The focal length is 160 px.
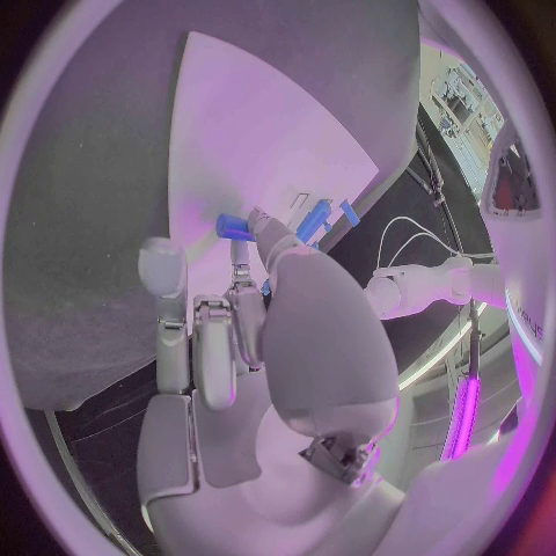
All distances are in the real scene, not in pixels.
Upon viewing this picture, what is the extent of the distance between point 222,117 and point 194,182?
3.5cm

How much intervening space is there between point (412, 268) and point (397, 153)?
0.774ft

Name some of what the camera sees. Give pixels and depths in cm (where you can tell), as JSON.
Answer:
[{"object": "peg", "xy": [235, 228]}, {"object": "board", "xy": [266, 126], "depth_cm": 7.9}]

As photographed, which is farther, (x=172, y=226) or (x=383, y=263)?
(x=383, y=263)

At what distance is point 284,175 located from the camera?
0.413 feet

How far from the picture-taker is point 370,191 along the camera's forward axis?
0.38m

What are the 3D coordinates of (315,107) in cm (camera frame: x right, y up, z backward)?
(3.1, 9.5, -8.2)

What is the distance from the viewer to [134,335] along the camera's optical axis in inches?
6.65

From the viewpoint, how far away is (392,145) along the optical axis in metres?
0.21

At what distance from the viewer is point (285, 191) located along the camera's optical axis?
0.15m

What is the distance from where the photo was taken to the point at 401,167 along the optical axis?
0.41 metres

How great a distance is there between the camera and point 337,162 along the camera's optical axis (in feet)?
0.52

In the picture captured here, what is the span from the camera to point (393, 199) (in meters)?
0.58

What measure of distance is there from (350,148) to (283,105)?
12.3cm

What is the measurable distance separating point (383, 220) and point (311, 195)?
2.354 feet

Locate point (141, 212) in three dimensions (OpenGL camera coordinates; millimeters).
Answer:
(-80, 32, -74)

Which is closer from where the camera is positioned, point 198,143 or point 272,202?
point 198,143

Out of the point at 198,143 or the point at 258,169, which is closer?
the point at 198,143
